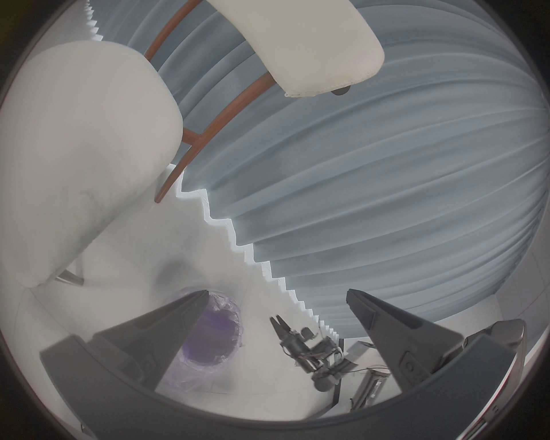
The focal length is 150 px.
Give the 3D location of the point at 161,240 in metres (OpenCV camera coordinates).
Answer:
(-0.445, 0.080, 0.494)

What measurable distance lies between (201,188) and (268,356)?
3.343 ft

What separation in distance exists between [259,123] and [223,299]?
516mm

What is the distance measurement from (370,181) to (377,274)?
0.629m

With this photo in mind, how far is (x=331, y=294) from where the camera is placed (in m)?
0.985

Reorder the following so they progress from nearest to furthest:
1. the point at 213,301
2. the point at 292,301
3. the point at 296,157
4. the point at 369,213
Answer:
the point at 213,301, the point at 296,157, the point at 369,213, the point at 292,301

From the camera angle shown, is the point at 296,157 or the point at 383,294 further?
the point at 383,294

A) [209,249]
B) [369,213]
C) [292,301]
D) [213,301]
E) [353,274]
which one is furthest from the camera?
[292,301]

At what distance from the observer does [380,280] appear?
78.4 cm

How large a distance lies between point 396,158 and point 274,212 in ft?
1.702

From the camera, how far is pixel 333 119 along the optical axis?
15.72 inches

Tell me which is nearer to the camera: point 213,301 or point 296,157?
point 213,301

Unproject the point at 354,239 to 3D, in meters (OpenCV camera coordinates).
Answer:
(0.337, 0.081, 0.583)

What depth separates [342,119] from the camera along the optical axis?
0.387 metres

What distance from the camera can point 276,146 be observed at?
19.22 inches

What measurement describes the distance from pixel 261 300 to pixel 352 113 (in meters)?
0.985

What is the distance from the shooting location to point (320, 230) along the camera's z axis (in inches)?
25.18

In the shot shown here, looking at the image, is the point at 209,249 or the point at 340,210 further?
the point at 209,249

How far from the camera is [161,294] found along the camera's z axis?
42.0cm

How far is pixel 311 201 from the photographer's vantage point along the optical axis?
563mm

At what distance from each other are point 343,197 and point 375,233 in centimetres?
22.8

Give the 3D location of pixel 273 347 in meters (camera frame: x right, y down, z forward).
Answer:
(-0.012, 0.805, 0.762)

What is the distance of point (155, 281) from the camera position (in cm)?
42.0
